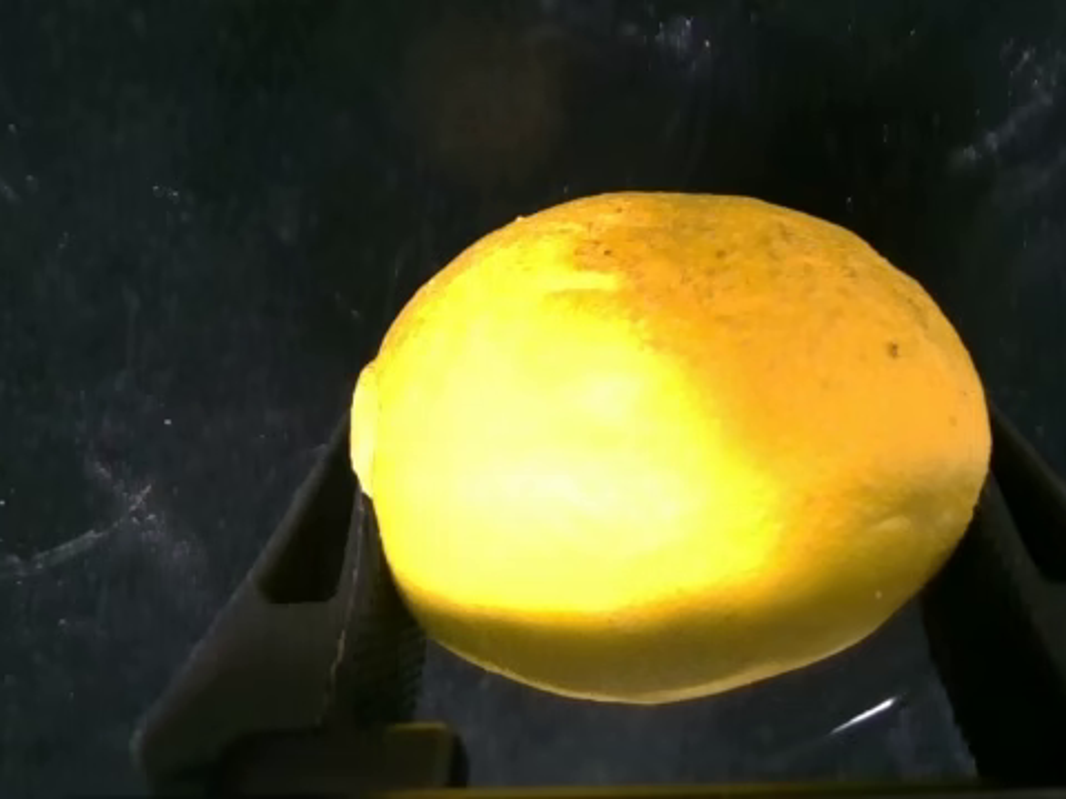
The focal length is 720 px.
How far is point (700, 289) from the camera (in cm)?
6.9
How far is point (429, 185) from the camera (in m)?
0.107
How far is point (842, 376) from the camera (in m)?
0.069
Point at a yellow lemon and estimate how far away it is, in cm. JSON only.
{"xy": [669, 418], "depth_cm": 6.4}
